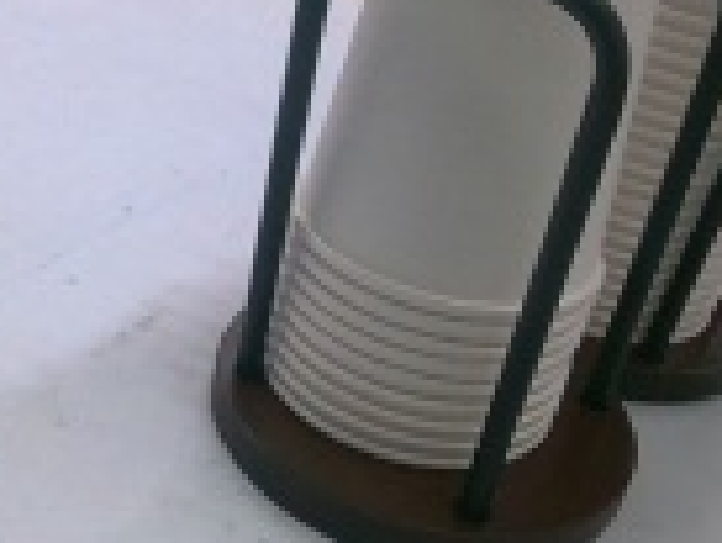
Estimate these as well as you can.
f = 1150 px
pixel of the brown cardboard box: not in the image
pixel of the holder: (x=429, y=456)
